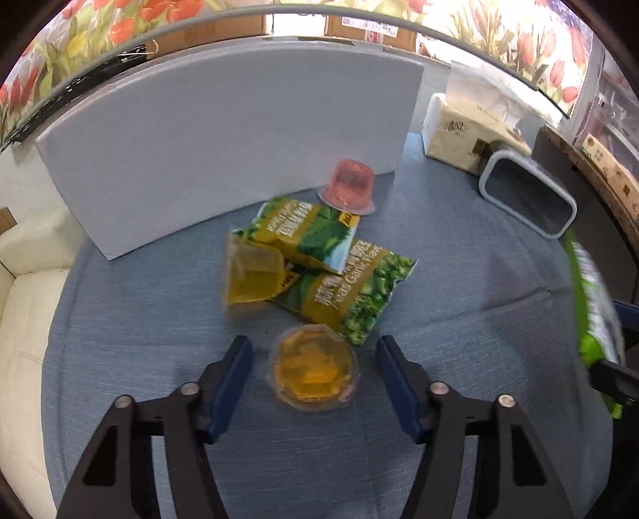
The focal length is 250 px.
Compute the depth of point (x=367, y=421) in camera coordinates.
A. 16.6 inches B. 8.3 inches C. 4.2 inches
C
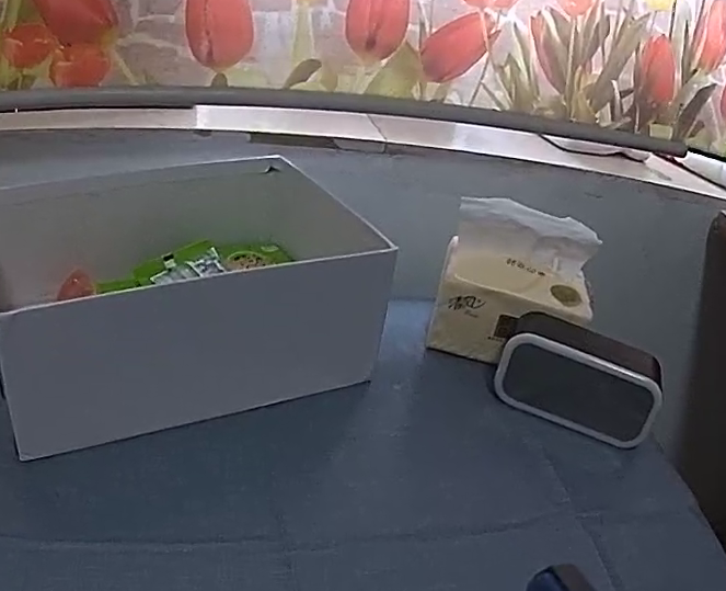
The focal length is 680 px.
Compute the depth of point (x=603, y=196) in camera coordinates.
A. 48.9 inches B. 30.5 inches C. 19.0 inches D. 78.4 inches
B
